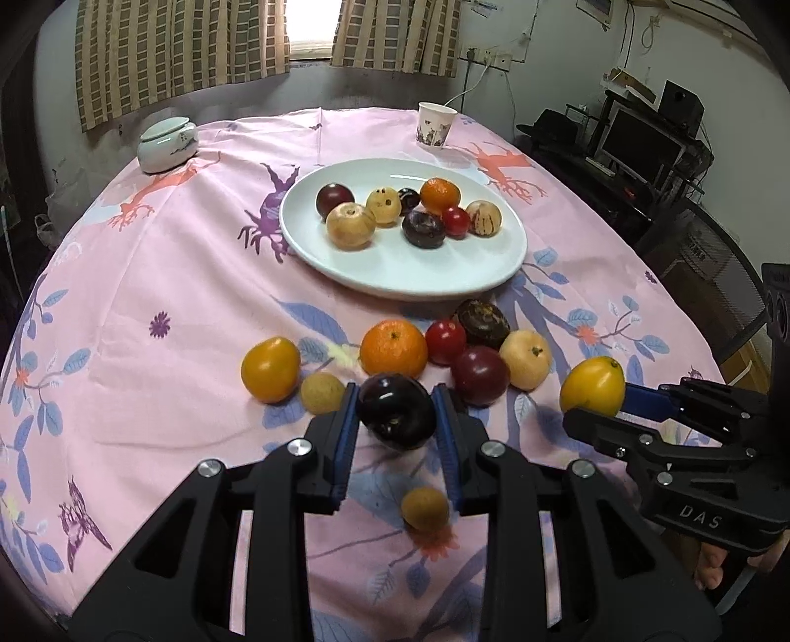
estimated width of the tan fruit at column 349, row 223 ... 0.044 m
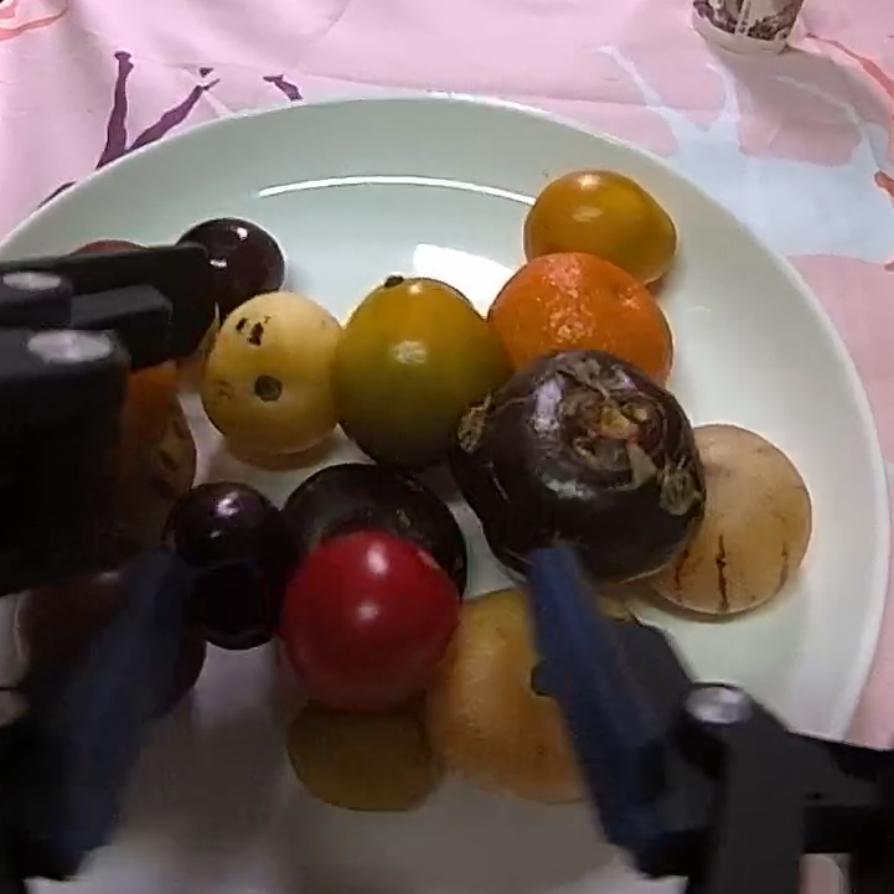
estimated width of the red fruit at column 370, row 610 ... 0.029 m
